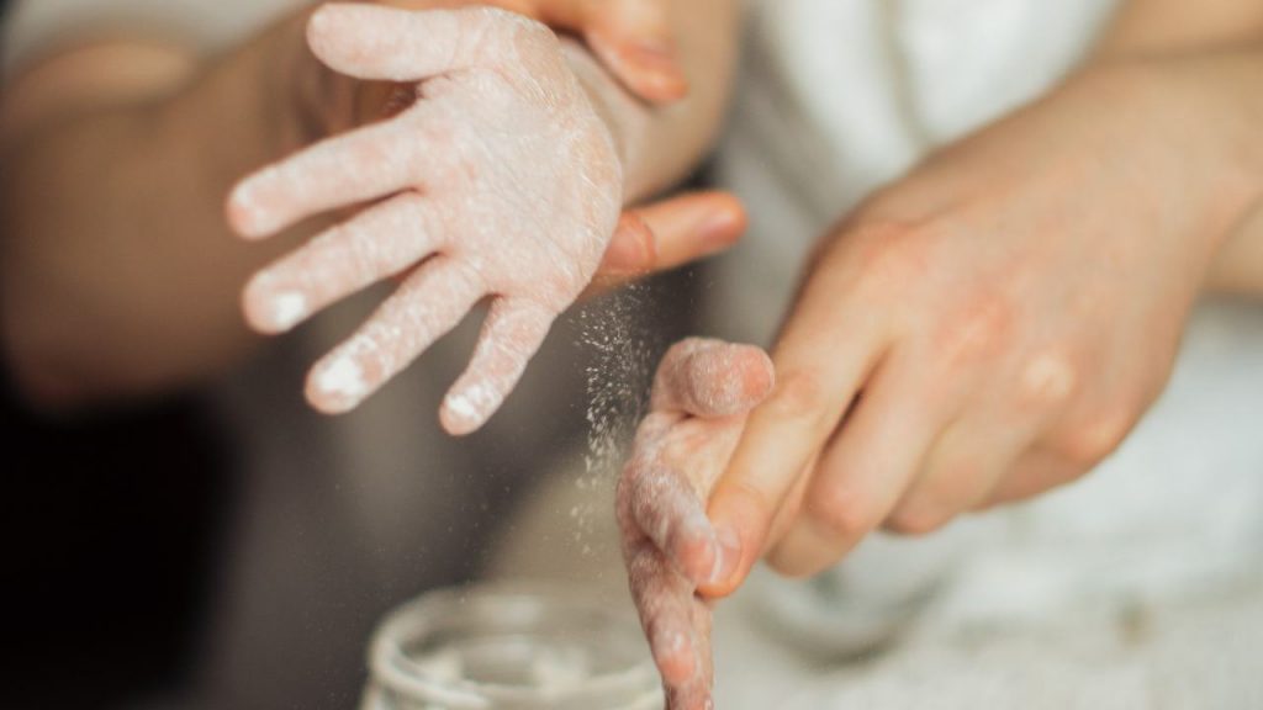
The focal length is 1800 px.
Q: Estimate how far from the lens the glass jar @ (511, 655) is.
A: 54.8 centimetres
